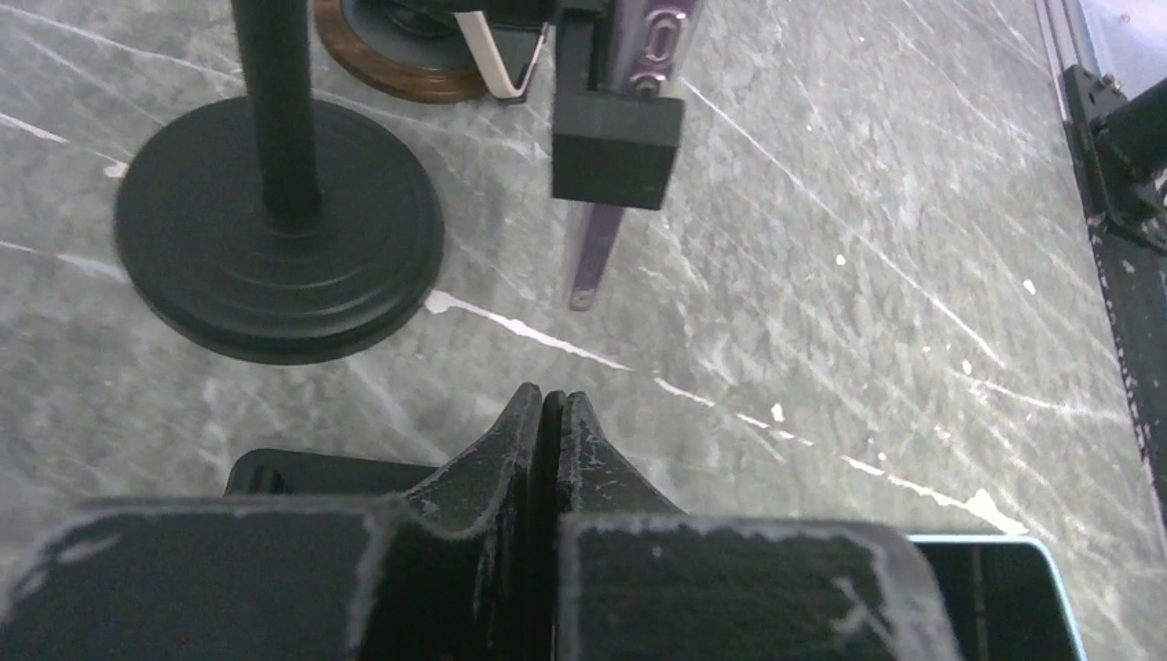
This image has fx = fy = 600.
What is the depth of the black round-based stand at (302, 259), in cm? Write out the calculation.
Actual size ≈ 10.9 cm
Edges: (194, 112), (366, 345)
Size in pixels = sqrt((366 - 194)^2 + (345 - 112)^2) = 290 px
Distance from the camera = focal length * actual size / size in pixels = 600 * 10.9 / 290 = 22.6 cm
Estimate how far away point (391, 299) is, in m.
0.22
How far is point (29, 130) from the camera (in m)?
0.21
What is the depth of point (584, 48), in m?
0.11
